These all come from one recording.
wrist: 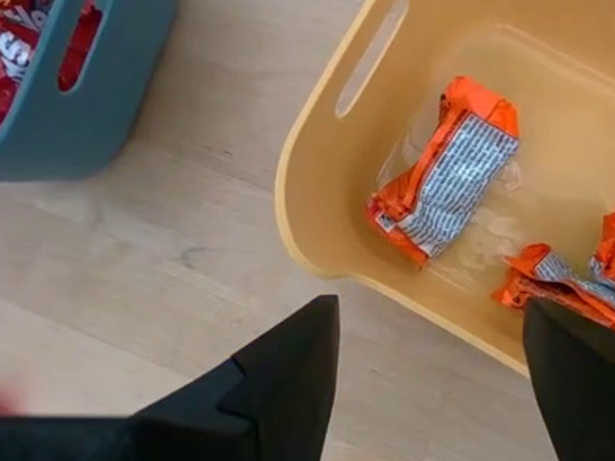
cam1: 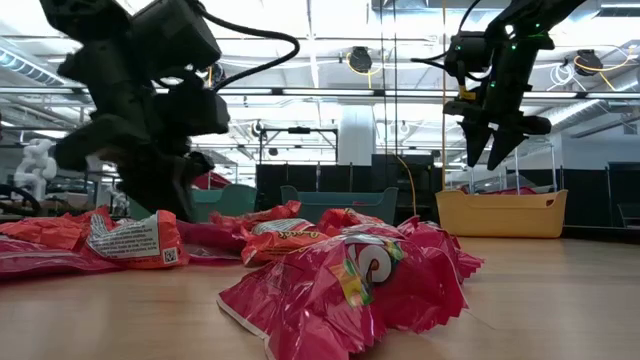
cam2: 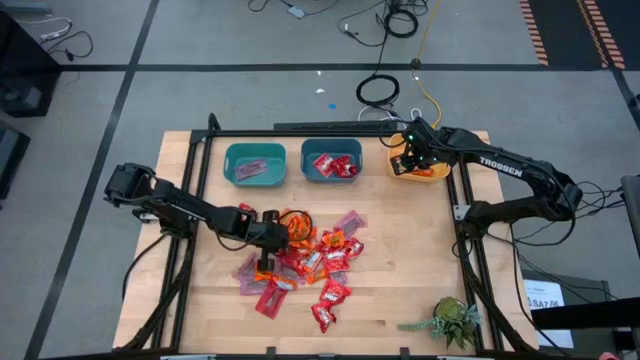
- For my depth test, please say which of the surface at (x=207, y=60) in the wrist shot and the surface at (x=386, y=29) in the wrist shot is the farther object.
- The surface at (x=207, y=60) in the wrist shot.
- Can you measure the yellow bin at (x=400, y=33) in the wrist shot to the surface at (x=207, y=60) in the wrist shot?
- Approximately 10.7 cm.
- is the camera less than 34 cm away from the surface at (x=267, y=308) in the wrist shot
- Yes.
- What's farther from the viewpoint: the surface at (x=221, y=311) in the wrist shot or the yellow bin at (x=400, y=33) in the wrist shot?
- The surface at (x=221, y=311) in the wrist shot.
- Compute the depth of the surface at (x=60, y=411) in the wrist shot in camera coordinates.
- Approximately 25.9 cm.
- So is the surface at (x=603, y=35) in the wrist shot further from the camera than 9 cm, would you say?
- Yes.
